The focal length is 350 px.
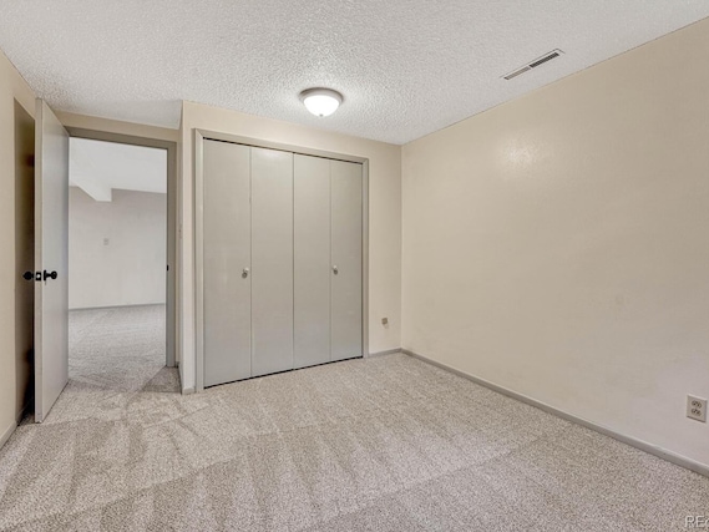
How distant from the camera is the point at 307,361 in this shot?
11.4 feet

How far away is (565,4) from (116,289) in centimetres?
827

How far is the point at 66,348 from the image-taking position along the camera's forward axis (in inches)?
121

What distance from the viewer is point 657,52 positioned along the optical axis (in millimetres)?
1898

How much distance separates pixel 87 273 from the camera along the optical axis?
697 centimetres

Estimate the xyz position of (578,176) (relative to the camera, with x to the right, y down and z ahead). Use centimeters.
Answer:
(150, -60, 228)

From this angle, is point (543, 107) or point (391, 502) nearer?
point (391, 502)

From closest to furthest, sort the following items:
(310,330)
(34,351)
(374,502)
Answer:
(374,502)
(34,351)
(310,330)

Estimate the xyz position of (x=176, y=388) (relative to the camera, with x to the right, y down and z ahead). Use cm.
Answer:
(-150, 103, 300)

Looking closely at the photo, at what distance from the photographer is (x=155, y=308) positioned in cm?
725

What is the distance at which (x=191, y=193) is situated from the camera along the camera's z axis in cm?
287

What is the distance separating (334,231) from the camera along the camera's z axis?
3564mm

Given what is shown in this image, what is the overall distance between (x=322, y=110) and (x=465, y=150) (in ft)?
4.41

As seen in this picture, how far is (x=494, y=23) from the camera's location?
1.81 metres

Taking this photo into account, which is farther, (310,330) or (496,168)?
(310,330)

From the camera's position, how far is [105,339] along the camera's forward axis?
4.70 metres

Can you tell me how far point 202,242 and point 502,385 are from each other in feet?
8.90

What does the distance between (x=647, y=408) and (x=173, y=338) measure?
12.7 ft

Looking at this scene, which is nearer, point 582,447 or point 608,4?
point 608,4

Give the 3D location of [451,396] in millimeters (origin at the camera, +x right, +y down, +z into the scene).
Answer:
(777, 1042, 2755)

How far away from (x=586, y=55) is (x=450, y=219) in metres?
1.56

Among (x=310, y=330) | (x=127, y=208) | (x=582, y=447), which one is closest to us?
(x=582, y=447)

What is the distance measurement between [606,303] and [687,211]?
2.15 ft
